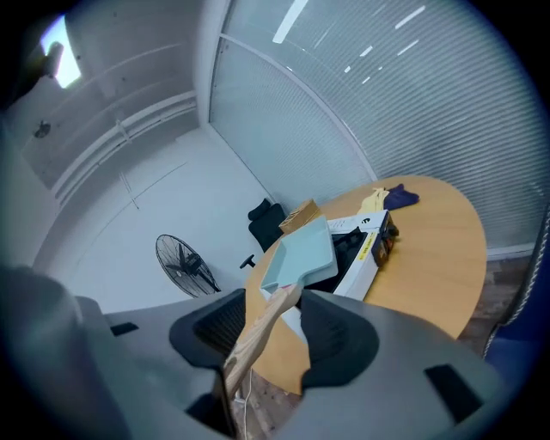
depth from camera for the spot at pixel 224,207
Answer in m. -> That's 1.495 m.
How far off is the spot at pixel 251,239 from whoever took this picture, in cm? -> Somewhere near 156.7 cm.
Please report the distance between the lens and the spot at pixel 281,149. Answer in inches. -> Close to 38.5 in.
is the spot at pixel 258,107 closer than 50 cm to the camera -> no
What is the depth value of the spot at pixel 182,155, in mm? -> Close to 1375 mm.
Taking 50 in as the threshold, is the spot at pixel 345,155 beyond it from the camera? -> no
